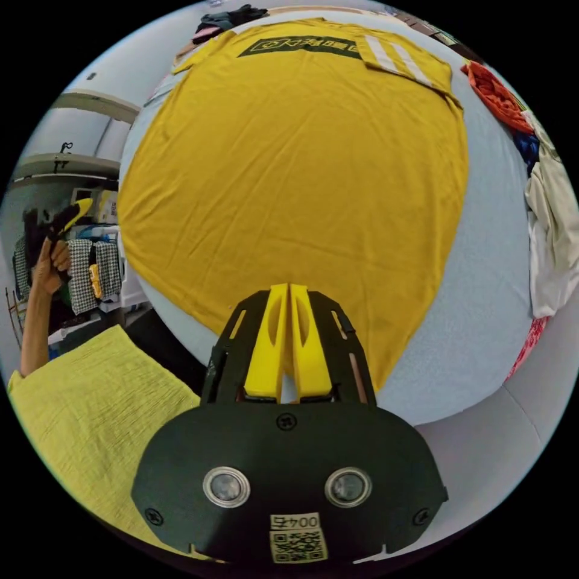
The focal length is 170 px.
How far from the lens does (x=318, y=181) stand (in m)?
0.205

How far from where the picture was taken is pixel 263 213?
0.755 ft

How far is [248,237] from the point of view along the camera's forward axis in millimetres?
243

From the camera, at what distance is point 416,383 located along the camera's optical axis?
240 millimetres

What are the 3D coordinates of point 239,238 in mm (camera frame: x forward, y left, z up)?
(245, 78, 85)

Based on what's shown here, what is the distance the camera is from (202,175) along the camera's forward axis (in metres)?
0.235

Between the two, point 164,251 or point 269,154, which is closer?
point 269,154

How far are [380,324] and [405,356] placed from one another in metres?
0.085

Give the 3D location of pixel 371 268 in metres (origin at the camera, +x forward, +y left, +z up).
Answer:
(0.217, -0.113, 0.036)

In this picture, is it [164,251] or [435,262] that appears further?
[164,251]

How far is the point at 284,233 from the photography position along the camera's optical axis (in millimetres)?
231

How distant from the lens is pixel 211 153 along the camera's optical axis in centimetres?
22.3

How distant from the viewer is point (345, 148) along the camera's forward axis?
0.184 metres

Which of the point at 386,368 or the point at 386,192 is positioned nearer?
the point at 386,192

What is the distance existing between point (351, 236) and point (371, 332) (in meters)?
0.145

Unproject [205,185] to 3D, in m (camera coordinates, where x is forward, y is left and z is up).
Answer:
(0.238, 0.148, 0.189)

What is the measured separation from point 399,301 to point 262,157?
0.303m

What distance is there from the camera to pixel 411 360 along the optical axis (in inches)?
9.22

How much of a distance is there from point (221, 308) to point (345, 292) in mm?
204

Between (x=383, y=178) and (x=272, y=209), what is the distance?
169 mm

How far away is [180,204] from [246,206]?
15.0cm
